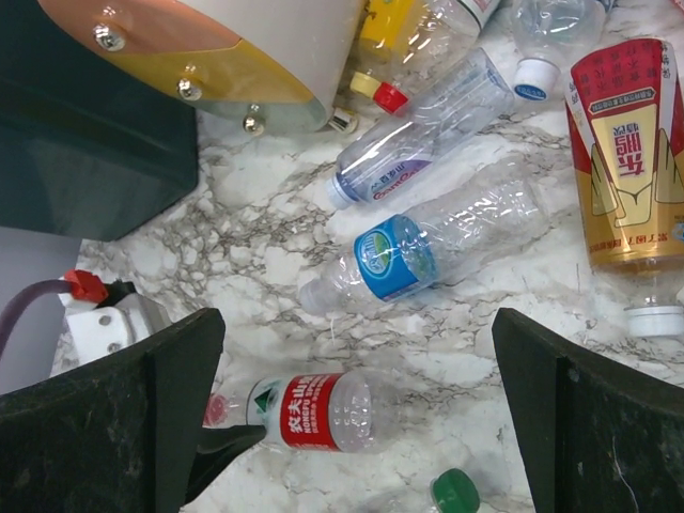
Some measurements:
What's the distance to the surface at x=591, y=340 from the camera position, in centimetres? roughly 31.2 cm
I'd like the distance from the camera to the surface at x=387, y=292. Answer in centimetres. roughly 36.5 cm
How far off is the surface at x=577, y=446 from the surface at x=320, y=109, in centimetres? roughly 37.0 cm
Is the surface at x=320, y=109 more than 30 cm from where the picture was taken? yep
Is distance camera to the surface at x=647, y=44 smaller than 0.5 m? yep
